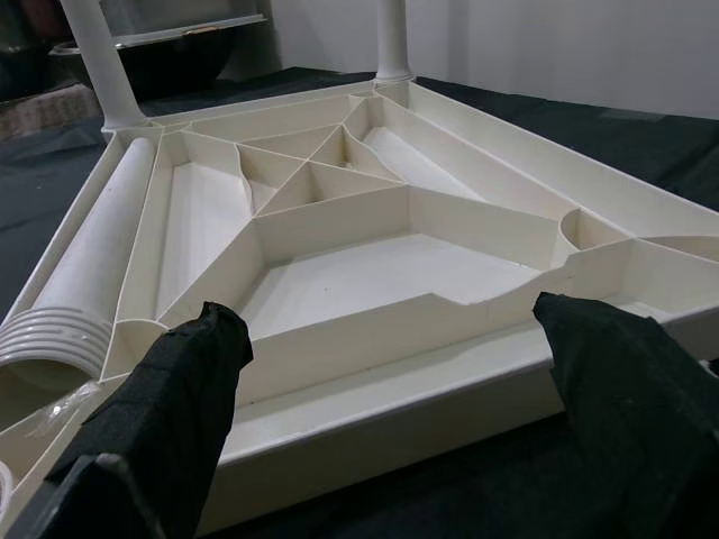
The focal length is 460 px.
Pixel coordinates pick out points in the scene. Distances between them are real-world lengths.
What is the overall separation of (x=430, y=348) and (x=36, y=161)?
2.010 feet

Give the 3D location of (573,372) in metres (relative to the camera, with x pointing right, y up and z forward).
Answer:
(0.040, -0.020, 0.088)

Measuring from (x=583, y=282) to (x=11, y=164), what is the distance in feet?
2.20

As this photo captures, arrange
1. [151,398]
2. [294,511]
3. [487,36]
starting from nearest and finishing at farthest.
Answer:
[151,398]
[294,511]
[487,36]

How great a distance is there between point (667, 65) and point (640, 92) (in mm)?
34

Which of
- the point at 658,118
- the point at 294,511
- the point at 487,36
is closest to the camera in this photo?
the point at 294,511

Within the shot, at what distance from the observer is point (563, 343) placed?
9.2 cm

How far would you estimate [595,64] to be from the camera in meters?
0.52

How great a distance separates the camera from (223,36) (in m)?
0.88

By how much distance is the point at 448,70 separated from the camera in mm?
667

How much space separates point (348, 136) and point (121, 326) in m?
0.25

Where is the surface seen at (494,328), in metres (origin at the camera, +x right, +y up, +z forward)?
(0.053, -0.024, 0.186)

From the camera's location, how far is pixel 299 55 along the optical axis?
891 mm

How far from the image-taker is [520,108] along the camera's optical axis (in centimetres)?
55.0

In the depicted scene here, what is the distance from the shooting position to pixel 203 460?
78 millimetres

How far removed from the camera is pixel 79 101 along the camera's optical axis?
1.00m

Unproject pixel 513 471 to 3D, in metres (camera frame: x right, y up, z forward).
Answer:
(0.051, -0.069, 0.155)

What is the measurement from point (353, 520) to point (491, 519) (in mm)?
43

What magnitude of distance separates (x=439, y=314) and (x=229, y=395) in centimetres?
10.1

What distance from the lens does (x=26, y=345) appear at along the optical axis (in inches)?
6.86

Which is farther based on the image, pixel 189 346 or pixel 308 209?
pixel 308 209

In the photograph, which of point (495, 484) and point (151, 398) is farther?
point (495, 484)

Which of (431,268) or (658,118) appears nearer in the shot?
(431,268)
